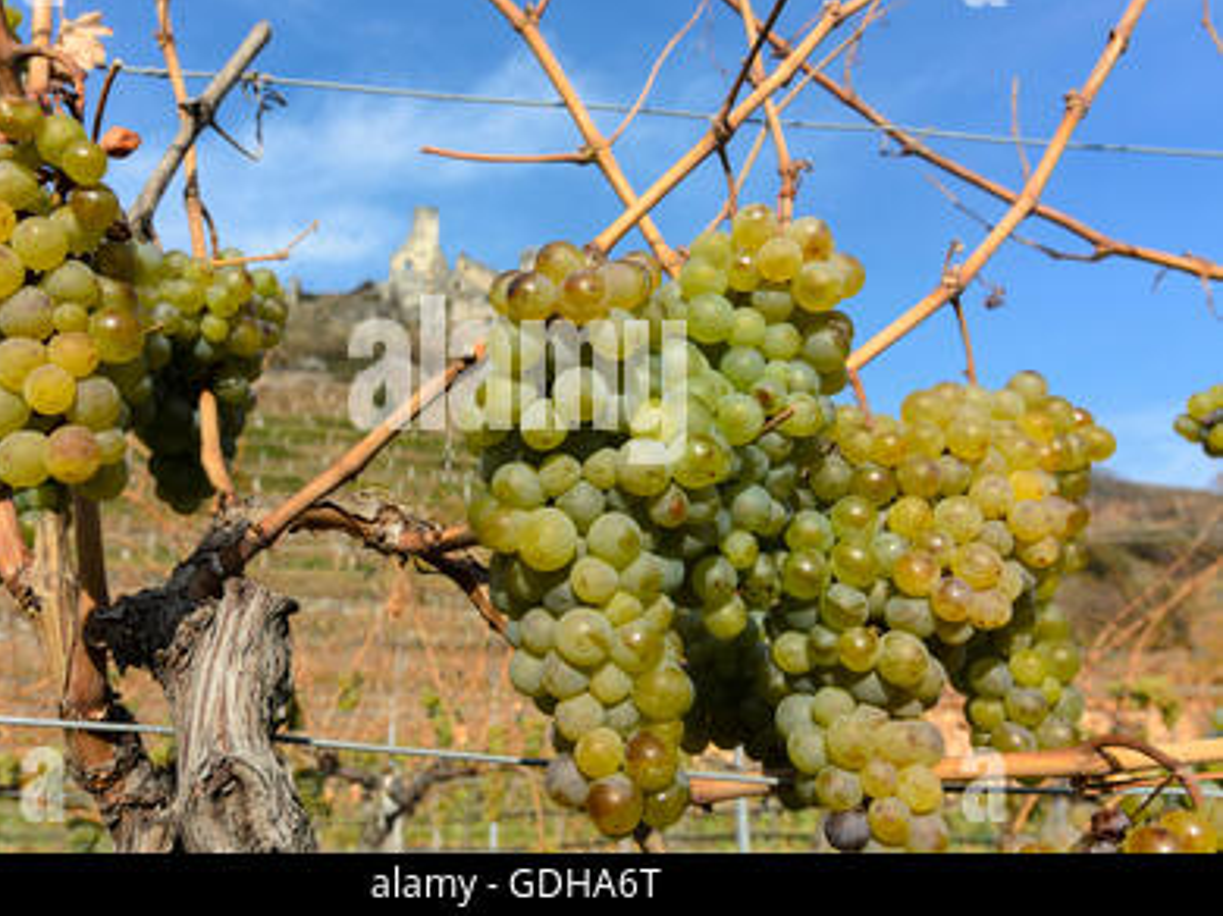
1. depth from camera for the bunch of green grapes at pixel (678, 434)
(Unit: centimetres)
38.9 centimetres
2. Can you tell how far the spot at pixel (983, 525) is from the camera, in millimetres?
450 millimetres
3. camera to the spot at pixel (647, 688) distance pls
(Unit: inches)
15.6 inches
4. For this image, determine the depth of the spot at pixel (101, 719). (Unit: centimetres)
47.5 centimetres
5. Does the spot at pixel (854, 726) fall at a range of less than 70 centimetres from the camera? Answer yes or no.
yes
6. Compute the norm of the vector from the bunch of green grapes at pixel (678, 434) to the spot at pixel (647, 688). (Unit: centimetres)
6.2 centimetres
